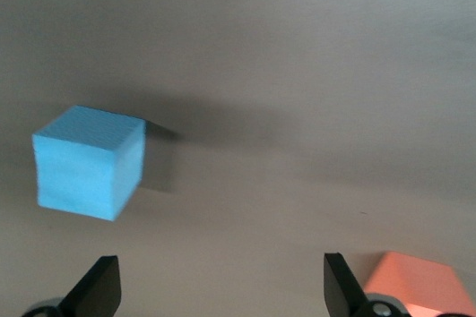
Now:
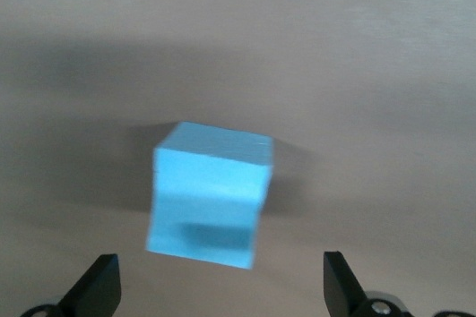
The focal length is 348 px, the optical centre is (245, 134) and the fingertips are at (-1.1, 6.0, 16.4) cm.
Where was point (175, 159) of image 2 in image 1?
[46, 146]
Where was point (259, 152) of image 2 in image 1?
[119, 137]
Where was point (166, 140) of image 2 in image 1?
[46, 125]
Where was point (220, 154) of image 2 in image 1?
[81, 139]
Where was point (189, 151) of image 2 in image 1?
[56, 137]
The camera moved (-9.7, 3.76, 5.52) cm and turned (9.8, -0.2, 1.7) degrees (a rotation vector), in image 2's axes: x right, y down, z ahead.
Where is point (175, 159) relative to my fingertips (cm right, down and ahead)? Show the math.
Same point in image 1: (46, 146)
Lens distortion: small
Without the rotation = (46, 146) rotated by (-9.8, 0.2, -1.7) degrees = (45, 213)
Shift in x = 45 − 175 = -130 px
Pixels from centre = 45 − 245 = -200 px
Depth = (focal length × move right − pixels from centre × move ahead) ÷ shift = (348 × (-9.7) − (-200) × 5.52) ÷ (-130) = (-3375.6 − (-1104)) ÷ (-130) = -2271.6 ÷ (-130) = 17.5 cm
Right of the camera = (x − centre x) × depth ÷ focal length = (175 − 245) × 17.5 ÷ 348 = -3.5 cm
Down from the camera = (y − centre y) × depth ÷ focal length = (159 − 134) × 17.5 ÷ 348 = 1.3 cm
From the fingertips = (right, down, depth) − fingertips = (-3.5, 1.3, 17.5) − (-1.1, 6.0, 16.4) = (-2.4, -4.7, 1.1) cm
Would closing now pinch that exact spot? no
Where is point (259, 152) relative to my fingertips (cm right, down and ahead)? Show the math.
Same point in image 1: (119, 137)
Lens distortion: small
Without the rotation = (119, 137) rotated by (-9.8, 0.2, -1.7) degrees = (119, 201)
Shift in x = 119 − 259 = -140 px
Pixels from centre = 119 − 245 = -126 px
Depth = (focal length × move right − pixels from centre × move ahead) ÷ shift = (348 × (-9.7) − (-126) × 5.52) ÷ (-140) = (-3375.6 − (-695.52)) ÷ (-140) = -2680.08 ÷ (-140) = 19.1 cm
Right of the camera = (x − centre x) × depth ÷ focal length = (259 − 245) × 19.1 ÷ 348 = 0.8 cm
Down from the camera = (y − centre y) × depth ÷ focal length = (152 − 134) × 19.1 ÷ 348 = 1.0 cm
From the fingertips = (right, down, depth) − fingertips = (0.8, 1.0, 19.1) − (-1.1, 6.0, 16.4) = (1.9, -5.0, 2.7) cm
Would closing now pinch that exact spot? no
